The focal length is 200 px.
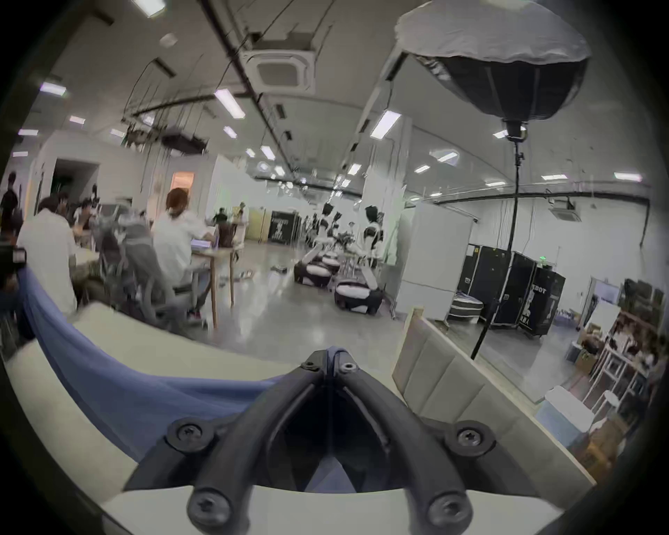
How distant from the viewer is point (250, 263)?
14.063 feet

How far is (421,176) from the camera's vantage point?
6.23 metres

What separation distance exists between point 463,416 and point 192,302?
5.815ft

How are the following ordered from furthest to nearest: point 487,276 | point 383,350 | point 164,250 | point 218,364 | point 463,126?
point 463,126 → point 487,276 → point 383,350 → point 164,250 → point 218,364

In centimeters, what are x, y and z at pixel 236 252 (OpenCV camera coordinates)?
(-109.4, -17.6, 203.0)

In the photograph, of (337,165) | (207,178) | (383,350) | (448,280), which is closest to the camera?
(383,350)

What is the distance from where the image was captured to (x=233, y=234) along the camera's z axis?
1.94 metres

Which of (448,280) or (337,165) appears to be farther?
(337,165)

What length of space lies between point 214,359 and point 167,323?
964 mm

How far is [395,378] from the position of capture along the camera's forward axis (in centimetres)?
85.7

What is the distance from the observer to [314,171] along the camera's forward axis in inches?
295.04

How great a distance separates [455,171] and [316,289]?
6.76 meters

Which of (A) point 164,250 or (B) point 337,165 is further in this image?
(B) point 337,165

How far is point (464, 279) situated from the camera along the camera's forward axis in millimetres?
3811

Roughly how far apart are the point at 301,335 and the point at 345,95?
235.27 inches

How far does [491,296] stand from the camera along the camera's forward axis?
2929mm

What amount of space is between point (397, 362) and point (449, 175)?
301.97 inches

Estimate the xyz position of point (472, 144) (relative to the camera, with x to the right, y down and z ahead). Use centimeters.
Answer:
(450.8, -403.0, 463.3)

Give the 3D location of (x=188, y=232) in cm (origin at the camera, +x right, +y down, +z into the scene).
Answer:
(-106.3, -26.0, 118.0)

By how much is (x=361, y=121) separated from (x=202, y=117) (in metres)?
5.50

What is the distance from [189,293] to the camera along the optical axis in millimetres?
1252

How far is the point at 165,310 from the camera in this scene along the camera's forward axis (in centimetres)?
107.2

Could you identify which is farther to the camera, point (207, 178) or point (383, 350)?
point (207, 178)
